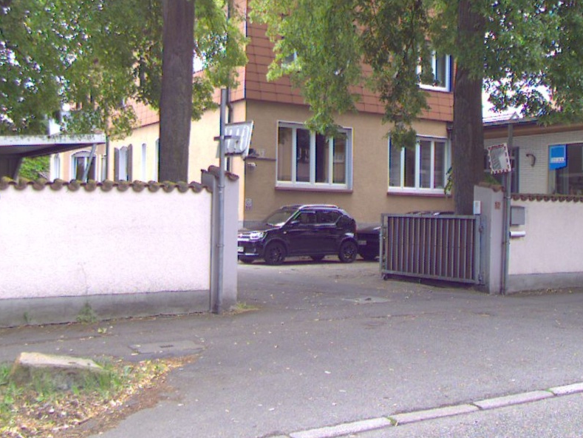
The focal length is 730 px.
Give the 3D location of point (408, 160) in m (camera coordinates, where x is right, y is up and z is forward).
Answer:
(4.49, 2.20, 28.28)

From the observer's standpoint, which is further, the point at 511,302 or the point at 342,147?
the point at 342,147

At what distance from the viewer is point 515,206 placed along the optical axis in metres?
13.7

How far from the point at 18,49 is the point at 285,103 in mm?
10326

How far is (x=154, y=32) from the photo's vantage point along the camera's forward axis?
12778mm

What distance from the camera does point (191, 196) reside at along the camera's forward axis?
1015cm

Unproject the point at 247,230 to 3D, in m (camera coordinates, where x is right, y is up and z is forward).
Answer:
(-1.20, -0.28, 19.31)

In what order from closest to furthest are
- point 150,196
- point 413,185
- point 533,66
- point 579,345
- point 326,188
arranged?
point 579,345 < point 150,196 < point 533,66 < point 326,188 < point 413,185

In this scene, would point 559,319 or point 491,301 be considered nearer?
point 559,319

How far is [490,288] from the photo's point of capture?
13159 millimetres

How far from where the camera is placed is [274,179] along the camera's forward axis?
71.9 feet

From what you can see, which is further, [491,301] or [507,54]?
[491,301]

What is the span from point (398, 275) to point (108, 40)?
7176 mm

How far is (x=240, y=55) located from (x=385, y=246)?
5.72 meters

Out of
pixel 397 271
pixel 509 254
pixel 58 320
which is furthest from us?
pixel 397 271

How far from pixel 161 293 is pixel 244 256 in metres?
10.5

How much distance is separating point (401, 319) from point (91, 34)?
6.10 metres

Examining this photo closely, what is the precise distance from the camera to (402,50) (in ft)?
59.6

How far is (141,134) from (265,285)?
16463 mm

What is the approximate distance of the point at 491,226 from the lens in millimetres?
13423

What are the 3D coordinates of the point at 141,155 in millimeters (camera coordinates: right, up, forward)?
(-5878, 2388, 28101)

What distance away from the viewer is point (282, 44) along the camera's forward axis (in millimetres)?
15190

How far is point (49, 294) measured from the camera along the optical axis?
911cm
